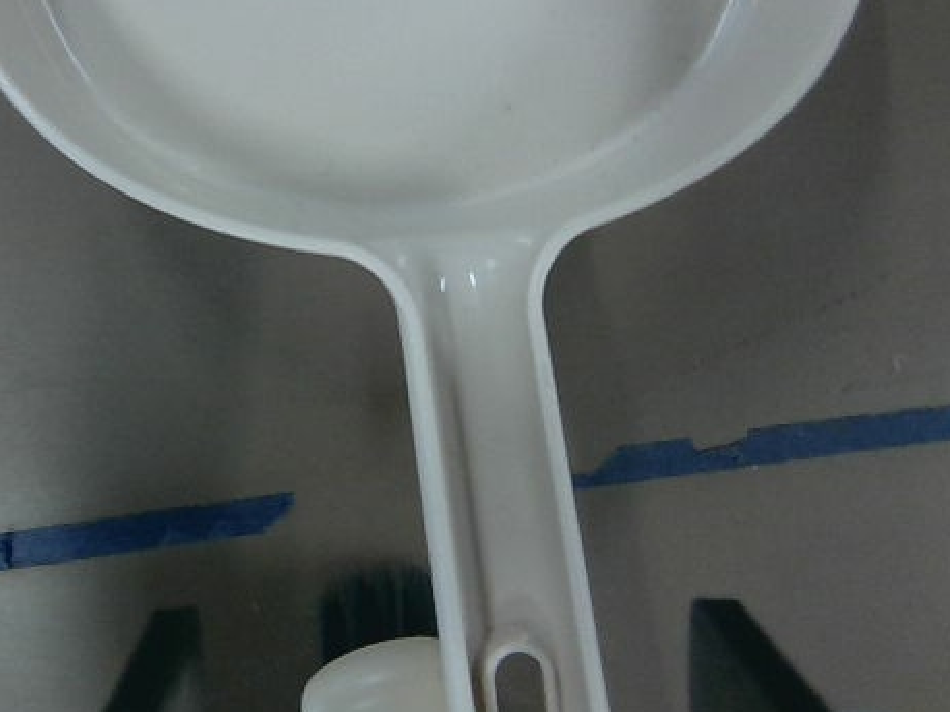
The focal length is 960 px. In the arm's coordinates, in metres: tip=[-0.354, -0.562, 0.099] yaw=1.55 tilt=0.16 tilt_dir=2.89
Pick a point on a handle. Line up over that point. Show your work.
Handle: at (493, 466)
Going straight down, the gripper lands at: (425, 589)
Offset right in the picture ≈ 0.016 m
Offset up in the picture ≈ 0.023 m
Picture right, in the arm's axes = (cos(yaw), sin(yaw)) = (cos(1.55), sin(1.55)) = (0.021, 1.000)
Picture up, in the arm's axes = (-sin(yaw), cos(yaw)) = (-1.000, 0.021)
Move = offset right × picture right + offset up × picture up = 0.016 × (0.021, 1.000) + 0.023 × (-1.000, 0.021) = (-0.023, 0.016) m
New position = tip + move = (-0.354, -0.562) + (-0.023, 0.016) = (-0.377, -0.546) m
Distance to move = √((-0.023)² + 0.016²) = 0.028 m
Lined up before the move (within 0.02 m)? 0.028 ≥ 0.02, so no
